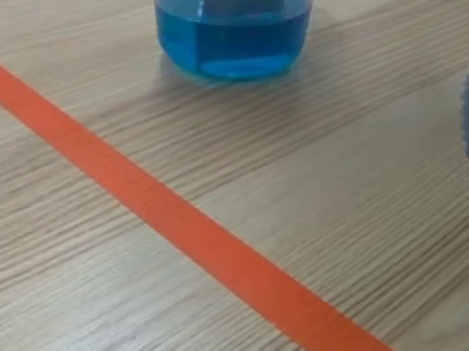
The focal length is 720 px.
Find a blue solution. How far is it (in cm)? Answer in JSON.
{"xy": [247, 44], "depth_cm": 34.9}
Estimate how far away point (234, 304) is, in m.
0.23
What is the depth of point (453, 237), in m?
0.26
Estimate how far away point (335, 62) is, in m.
0.38
